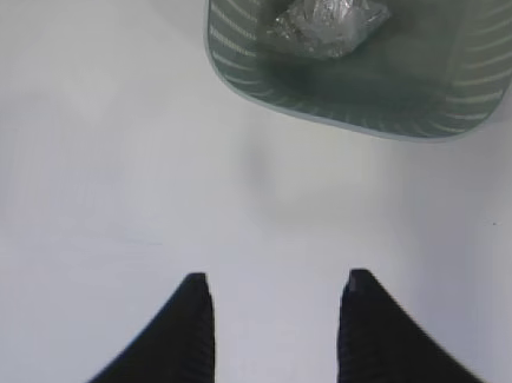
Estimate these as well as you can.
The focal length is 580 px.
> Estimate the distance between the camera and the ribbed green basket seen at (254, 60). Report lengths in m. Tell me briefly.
The depth is 0.355 m.
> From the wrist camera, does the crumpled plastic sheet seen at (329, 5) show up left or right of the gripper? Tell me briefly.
Confirmed: right.
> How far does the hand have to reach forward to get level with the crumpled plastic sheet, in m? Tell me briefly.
Around 0.236 m to go.
